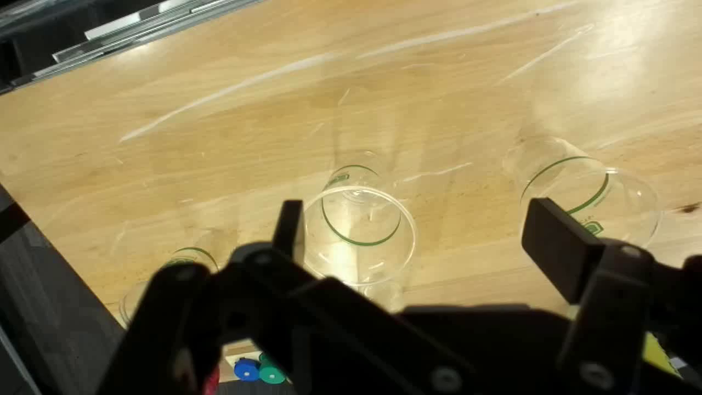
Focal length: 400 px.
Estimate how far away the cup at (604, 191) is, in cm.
38.9
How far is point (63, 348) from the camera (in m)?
1.881
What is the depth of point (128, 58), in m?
0.362
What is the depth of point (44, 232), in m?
0.470
